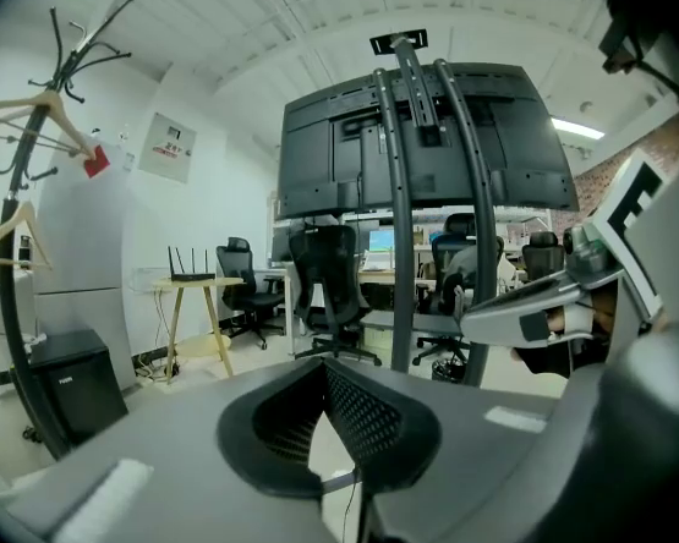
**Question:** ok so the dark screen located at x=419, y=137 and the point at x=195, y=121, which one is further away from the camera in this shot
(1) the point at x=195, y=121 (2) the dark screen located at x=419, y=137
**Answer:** 1

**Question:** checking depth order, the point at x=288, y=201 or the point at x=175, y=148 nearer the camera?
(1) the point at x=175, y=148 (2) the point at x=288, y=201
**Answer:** 2

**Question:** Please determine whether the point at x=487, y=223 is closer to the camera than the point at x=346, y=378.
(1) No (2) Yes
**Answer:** 1

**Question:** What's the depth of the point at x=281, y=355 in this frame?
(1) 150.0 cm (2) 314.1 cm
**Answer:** 1

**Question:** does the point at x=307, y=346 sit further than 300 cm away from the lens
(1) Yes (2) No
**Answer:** 2

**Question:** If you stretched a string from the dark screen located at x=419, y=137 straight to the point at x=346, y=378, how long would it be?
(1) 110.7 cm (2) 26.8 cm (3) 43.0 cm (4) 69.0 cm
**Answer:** 4

